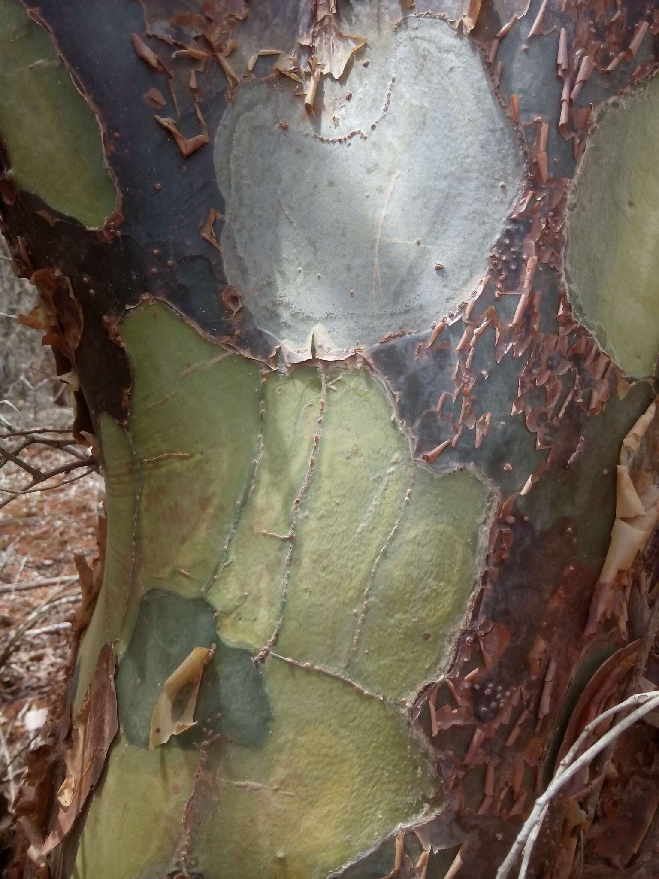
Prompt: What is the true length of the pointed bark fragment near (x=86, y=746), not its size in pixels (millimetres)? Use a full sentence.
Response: The overall length of the pointed bark fragment near (x=86, y=746) works out to 119 millimetres.

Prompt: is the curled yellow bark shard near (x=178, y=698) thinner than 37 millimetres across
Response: Yes

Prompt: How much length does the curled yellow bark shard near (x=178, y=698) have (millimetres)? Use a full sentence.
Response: Tip to tip, the curled yellow bark shard near (x=178, y=698) measures about 56 millimetres.

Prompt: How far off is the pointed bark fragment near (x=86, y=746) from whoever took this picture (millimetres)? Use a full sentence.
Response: From the look of it, the pointed bark fragment near (x=86, y=746) is 595 millimetres from the camera.

